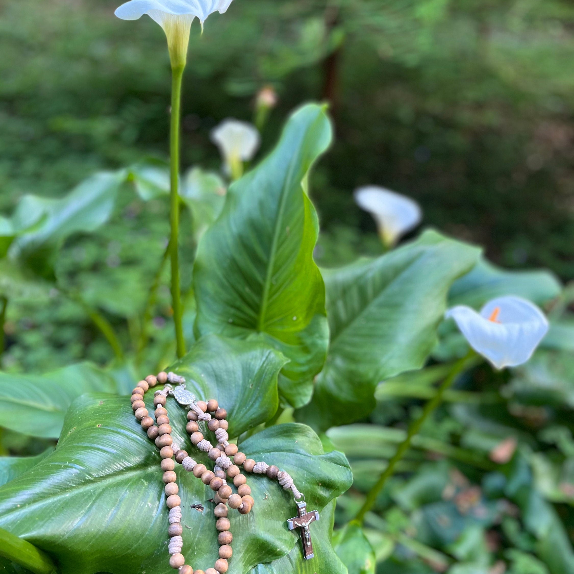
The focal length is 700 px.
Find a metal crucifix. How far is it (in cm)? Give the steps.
Pixel: (304, 527)
Opposite edges: (301, 502), (308, 559)
Span in the image = sqrt((308 - 301)^2 + (559 - 502)^2) = 57 px
Actual span ≈ 4.1 cm
Distance = focal length * actual span / span in the image = 700 * 4.1 / 57 = 50.4 cm
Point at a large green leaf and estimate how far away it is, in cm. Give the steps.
Pixel: (271, 258)
Opposite edges: (283, 396), (299, 109)
Span in the image = sqrt((299 - 283)^2 + (396 - 109)^2) = 287 px
Actual span ≈ 27.3 cm
Distance = focal length * actual span / span in the image = 700 * 27.3 / 287 = 66.6 cm
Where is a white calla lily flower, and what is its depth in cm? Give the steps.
Pixel: (502, 329)
Opposite edges: (445, 315), (543, 335)
Span in the image = sqrt((543 - 445)^2 + (335 - 315)^2) = 100 px
Actual span ≈ 8.7 cm
Distance = focal length * actual span / span in the image = 700 * 8.7 / 100 = 60.9 cm
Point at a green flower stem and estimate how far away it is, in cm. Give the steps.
Pixel: (176, 203)
Opposite edges: (174, 67), (178, 357)
Span in the image = sqrt((178 - 174)^2 + (357 - 67)^2) = 290 px
Actual span ≈ 23.6 cm
Distance = focal length * actual span / span in the image = 700 * 23.6 / 290 = 57.0 cm
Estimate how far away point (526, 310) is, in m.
0.642
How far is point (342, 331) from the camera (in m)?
0.734
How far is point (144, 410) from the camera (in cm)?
50.1
